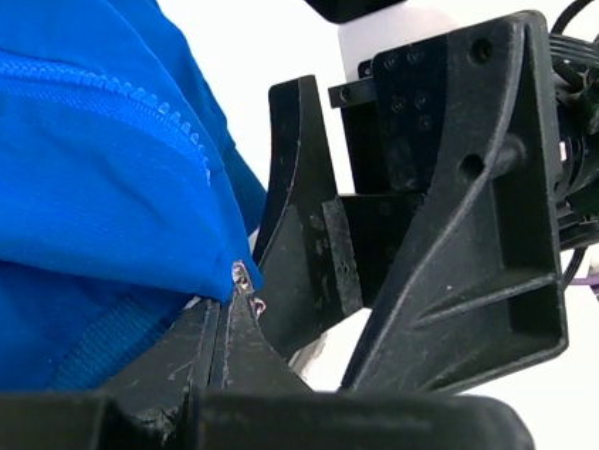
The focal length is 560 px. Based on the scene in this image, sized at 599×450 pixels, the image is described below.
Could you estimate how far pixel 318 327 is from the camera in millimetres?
218

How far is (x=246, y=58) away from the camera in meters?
0.379

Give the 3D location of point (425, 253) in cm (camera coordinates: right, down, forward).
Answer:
(3.4, 0.8, 15.6)

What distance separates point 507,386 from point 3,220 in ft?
1.430

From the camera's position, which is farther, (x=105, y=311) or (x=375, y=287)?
(x=375, y=287)

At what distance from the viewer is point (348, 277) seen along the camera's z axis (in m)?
0.230

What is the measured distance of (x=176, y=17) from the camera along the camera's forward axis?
34.1 cm

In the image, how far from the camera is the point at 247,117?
0.356 metres

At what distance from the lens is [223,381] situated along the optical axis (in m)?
0.085

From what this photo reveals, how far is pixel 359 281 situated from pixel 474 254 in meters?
0.072

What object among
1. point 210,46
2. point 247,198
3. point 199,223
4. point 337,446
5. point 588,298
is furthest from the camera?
point 588,298

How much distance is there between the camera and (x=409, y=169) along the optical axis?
21.1 cm

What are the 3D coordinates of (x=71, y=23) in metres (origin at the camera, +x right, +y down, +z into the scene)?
(-0.082, -0.073, 0.196)

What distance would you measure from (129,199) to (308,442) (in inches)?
5.25

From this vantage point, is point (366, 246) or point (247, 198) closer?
point (366, 246)

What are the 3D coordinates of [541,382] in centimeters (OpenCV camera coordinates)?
(22.0, 14.5, 52.6)

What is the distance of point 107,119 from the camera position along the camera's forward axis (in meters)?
0.161

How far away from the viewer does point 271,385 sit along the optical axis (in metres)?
0.084

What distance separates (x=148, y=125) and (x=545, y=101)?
0.116m

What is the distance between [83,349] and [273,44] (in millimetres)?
307

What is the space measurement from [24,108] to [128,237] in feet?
0.174

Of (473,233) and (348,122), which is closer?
(473,233)

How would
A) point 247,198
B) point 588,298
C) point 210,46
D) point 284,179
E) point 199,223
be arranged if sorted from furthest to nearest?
point 588,298 > point 210,46 > point 247,198 > point 284,179 > point 199,223
